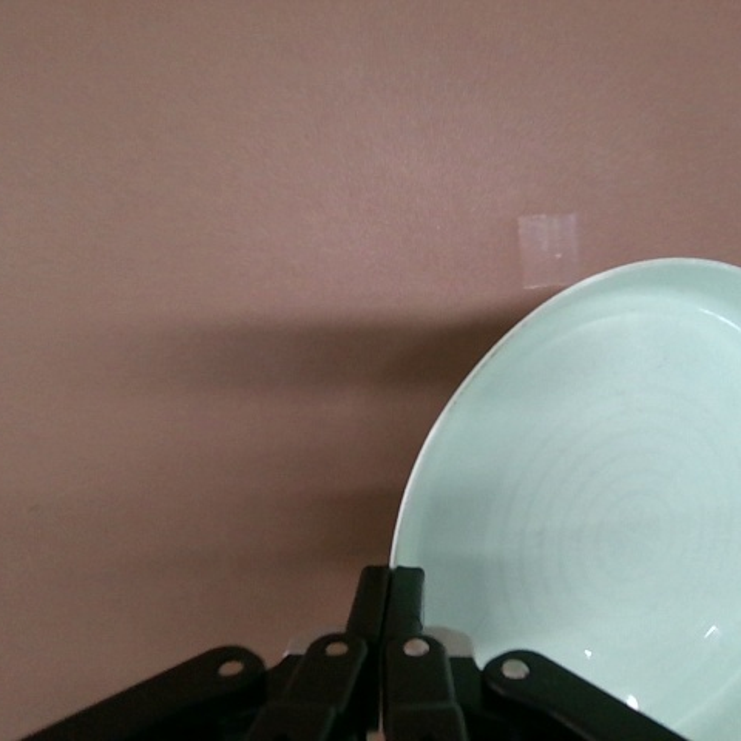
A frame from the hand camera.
will need to grip the small pale square marker located at (548,235), how wide is it
Give it in centimeters. Return JSON.
=> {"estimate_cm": 2.4}
What's the distance to the small pale square marker located at (548,235) from the camera position in centimeters? Return JSON.
=> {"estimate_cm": 24.5}
